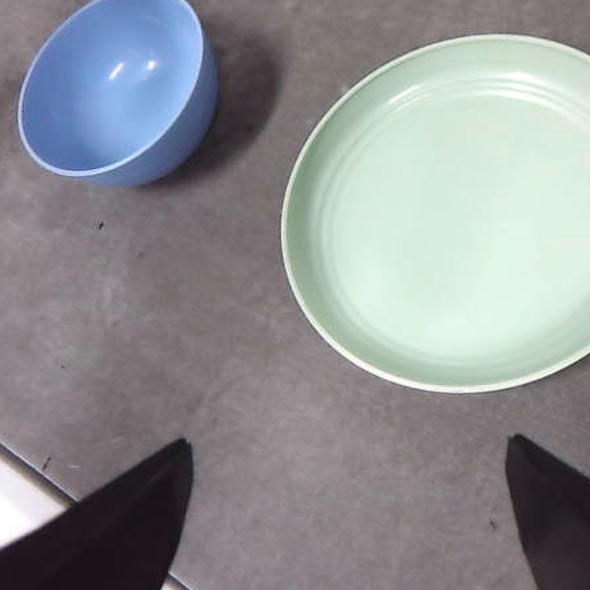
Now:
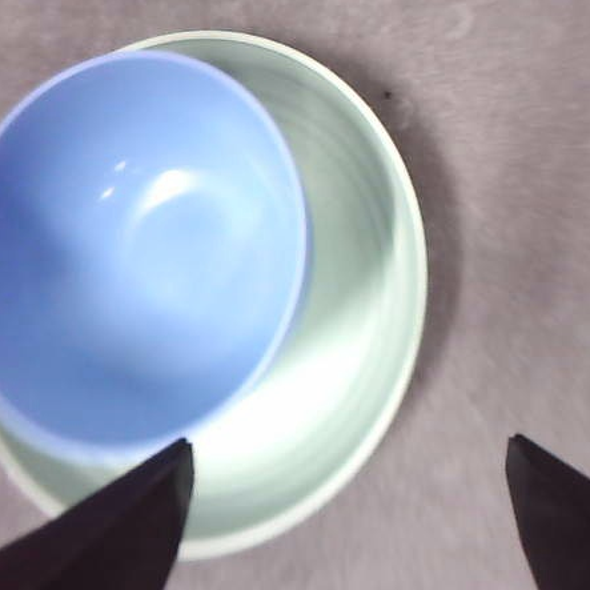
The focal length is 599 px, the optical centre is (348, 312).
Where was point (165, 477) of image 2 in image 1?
on the gripper
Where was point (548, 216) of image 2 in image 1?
out of view
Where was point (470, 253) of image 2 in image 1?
out of view
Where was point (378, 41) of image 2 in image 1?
out of view
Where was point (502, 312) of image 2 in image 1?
out of view
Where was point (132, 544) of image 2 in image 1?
on the gripper
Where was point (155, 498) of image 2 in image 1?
on the gripper
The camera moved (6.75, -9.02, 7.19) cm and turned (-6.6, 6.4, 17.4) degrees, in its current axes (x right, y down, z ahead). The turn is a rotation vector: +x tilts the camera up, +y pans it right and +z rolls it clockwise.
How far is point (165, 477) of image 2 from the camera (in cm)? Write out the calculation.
Match in image 1: it moves with the camera, so can't triangulate
Depth ≈ 10.5 cm
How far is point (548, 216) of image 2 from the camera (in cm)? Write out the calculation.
Match in image 1: out of view, so can't triangulate
Depth ≈ 22.8 cm
